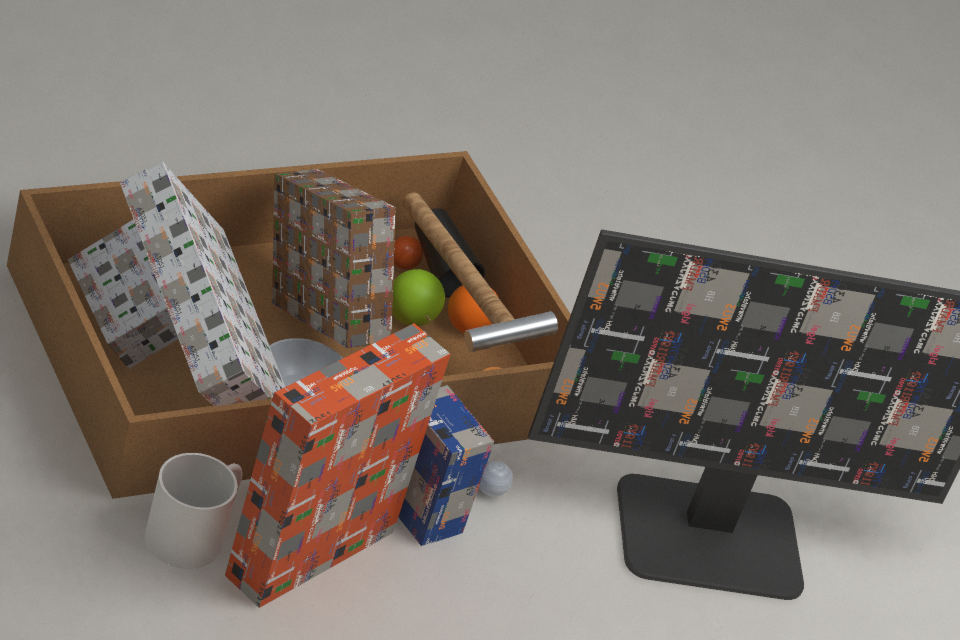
Question: Estimate the real-world distance between the box near column 333, row 257 and the ball near column 496, row 479.
Answer: 0.32 meters

Question: What depth would a depth sensor at the camera report for the box near column 333, row 257?
Answer: 3.26 meters

Question: How much distance separates the camera from point column 159, row 362?
Answer: 3.29 meters

Question: In three-dimensional space, how far apart are the mug near column 191, row 509 and point column 817, row 516?
Answer: 0.82 meters

